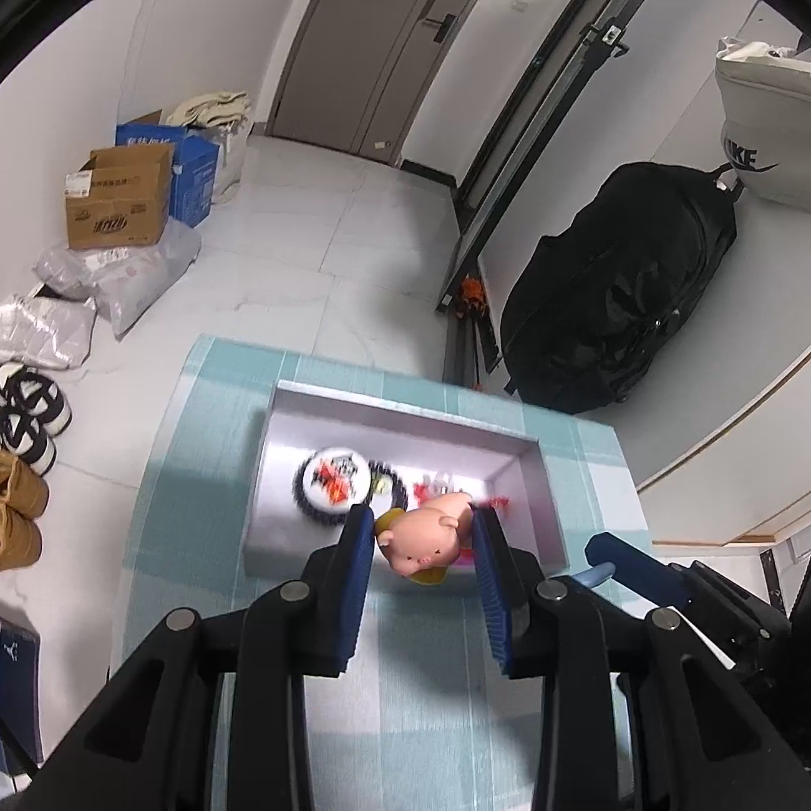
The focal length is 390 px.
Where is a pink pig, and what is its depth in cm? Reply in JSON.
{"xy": [419, 539], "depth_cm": 10.6}
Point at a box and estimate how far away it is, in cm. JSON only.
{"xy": [194, 161], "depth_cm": 75.0}
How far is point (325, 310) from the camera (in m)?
0.971
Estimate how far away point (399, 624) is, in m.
0.210
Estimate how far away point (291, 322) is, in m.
0.905
